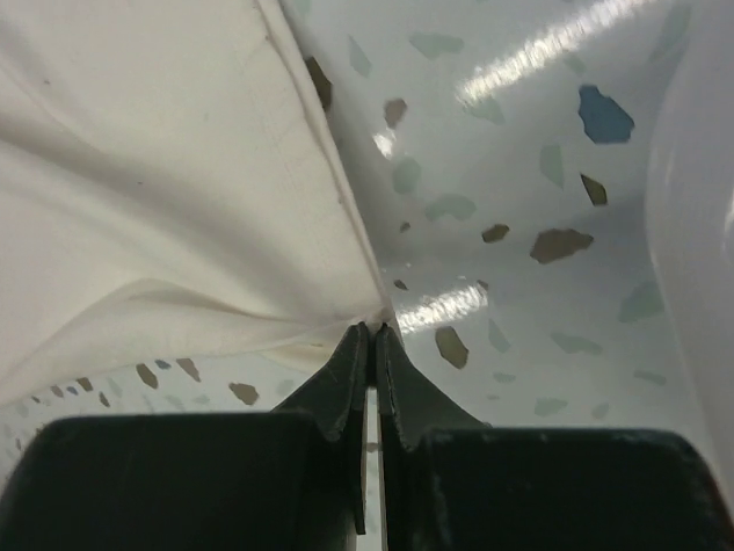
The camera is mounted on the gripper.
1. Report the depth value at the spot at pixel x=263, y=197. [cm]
~19.1 centimeters
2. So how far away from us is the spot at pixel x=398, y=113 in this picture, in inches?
~6.6 inches
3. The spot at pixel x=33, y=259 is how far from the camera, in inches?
~10.5 inches
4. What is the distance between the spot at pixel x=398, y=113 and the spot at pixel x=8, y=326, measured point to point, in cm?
~29.4 centimeters
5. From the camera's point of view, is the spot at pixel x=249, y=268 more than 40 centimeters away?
No
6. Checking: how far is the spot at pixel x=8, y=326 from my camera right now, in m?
~0.299 meters
